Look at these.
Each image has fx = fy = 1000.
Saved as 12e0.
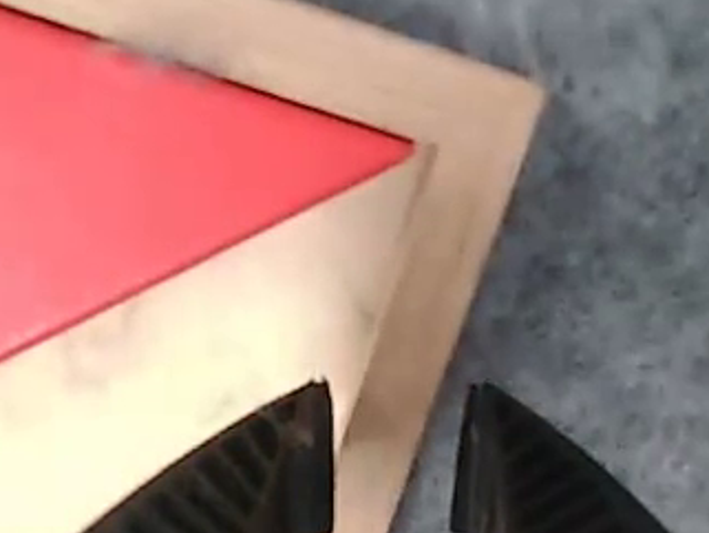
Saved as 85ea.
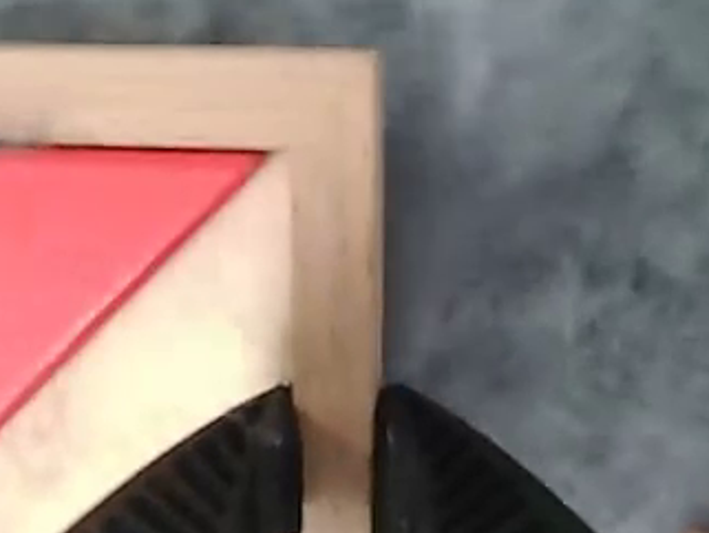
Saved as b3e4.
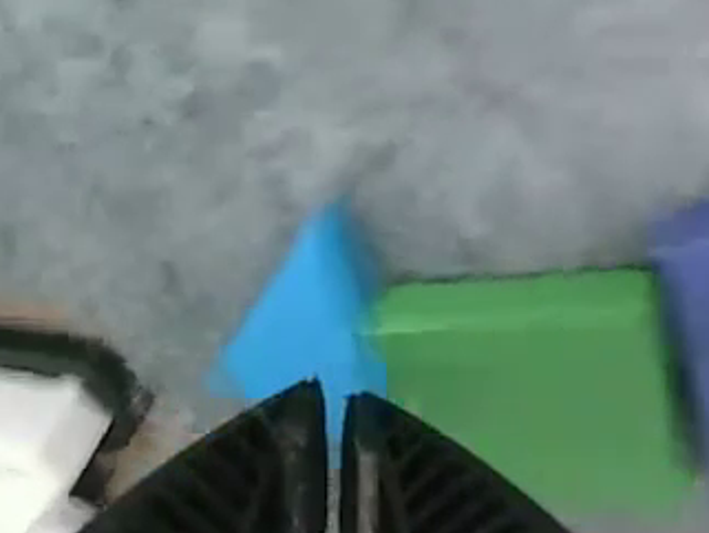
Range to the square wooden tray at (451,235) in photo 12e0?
approx. 12.1cm

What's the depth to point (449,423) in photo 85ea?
approx. 11.5cm

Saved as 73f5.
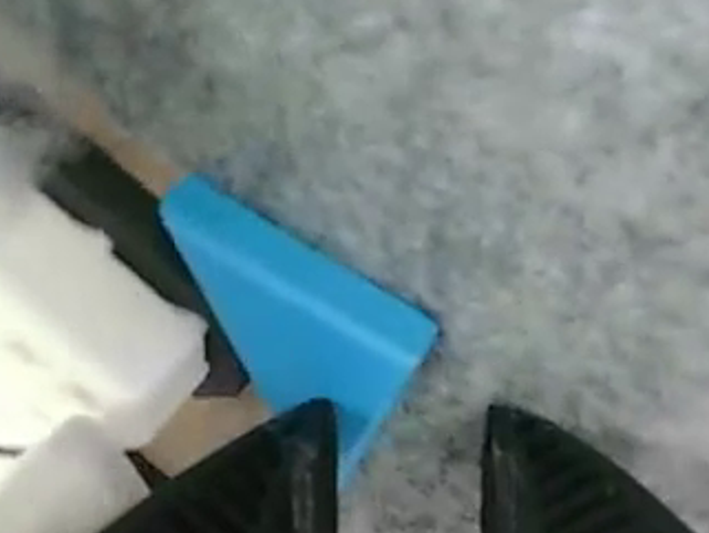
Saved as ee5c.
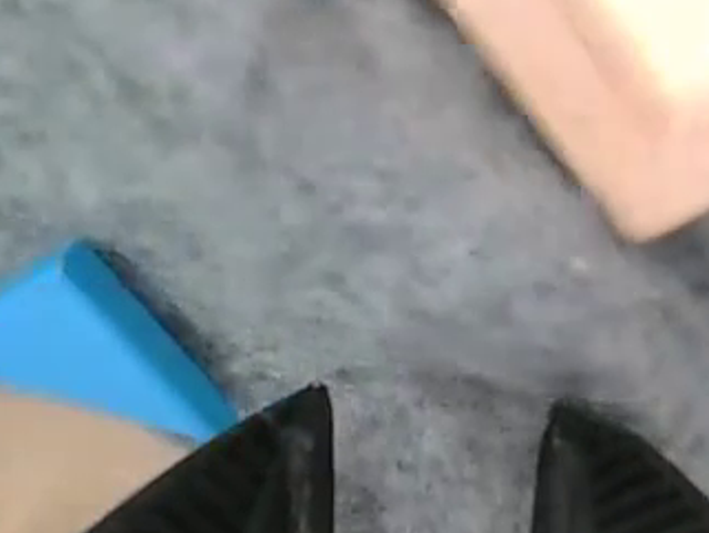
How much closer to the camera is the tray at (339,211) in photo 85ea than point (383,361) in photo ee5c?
3.1cm

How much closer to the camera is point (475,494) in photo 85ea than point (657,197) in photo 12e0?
2.2cm

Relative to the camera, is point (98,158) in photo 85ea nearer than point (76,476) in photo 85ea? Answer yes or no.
yes

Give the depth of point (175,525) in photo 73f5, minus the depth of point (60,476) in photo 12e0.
-3.7cm

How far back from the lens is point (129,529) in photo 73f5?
approx. 10.0cm

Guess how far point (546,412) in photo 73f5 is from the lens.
approx. 12.7cm

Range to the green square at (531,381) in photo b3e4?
approx. 13.1cm

